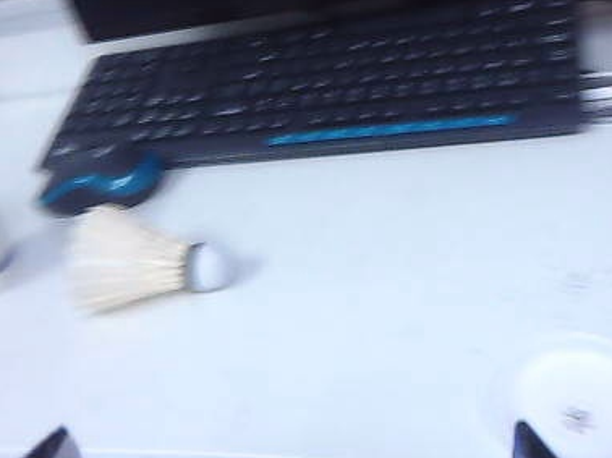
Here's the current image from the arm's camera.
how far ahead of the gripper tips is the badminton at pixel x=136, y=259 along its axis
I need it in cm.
Roughly 25.7 cm ahead of the tips.
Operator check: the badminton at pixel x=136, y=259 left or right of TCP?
That's left.
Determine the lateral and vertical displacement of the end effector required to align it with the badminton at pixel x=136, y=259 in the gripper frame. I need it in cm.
It's 12.7 cm left and 18.9 cm down.
